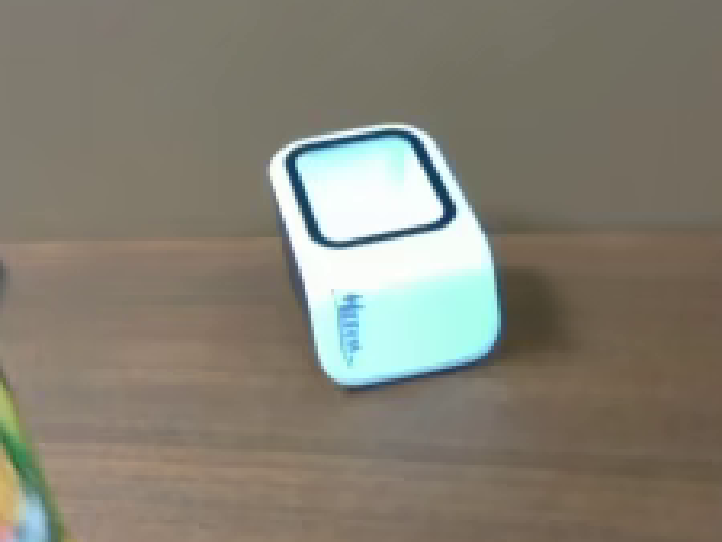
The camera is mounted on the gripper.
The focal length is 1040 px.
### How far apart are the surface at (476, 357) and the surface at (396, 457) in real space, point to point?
Approx. 8.2 cm

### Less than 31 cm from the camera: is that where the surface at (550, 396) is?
No

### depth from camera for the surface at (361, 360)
Approx. 49.2 cm

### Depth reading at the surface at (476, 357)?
Approx. 50.7 cm

